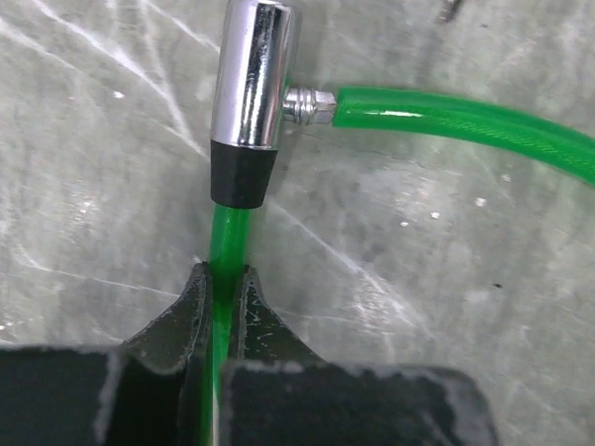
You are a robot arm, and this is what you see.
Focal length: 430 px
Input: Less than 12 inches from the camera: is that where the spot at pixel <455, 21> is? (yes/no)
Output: yes
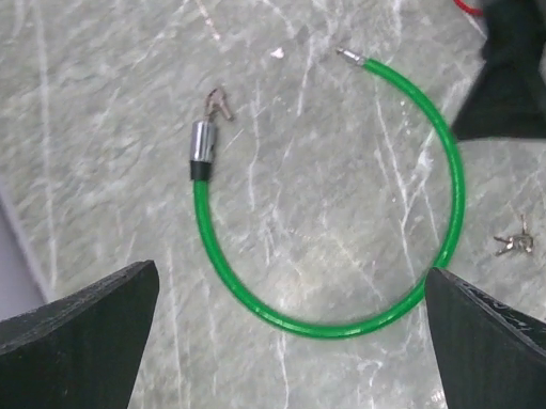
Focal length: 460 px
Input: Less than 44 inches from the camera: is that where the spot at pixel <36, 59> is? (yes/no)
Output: yes
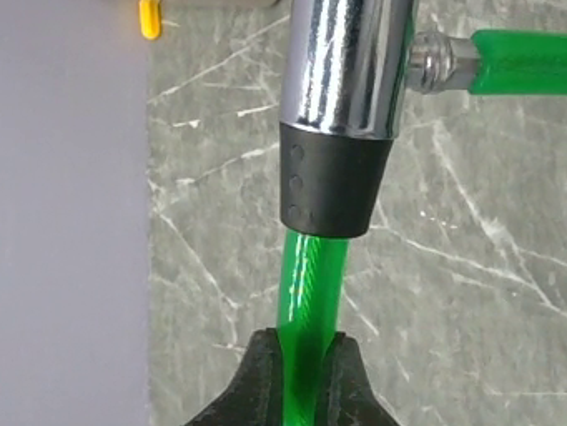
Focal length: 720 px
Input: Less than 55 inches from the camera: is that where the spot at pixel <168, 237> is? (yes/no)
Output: yes
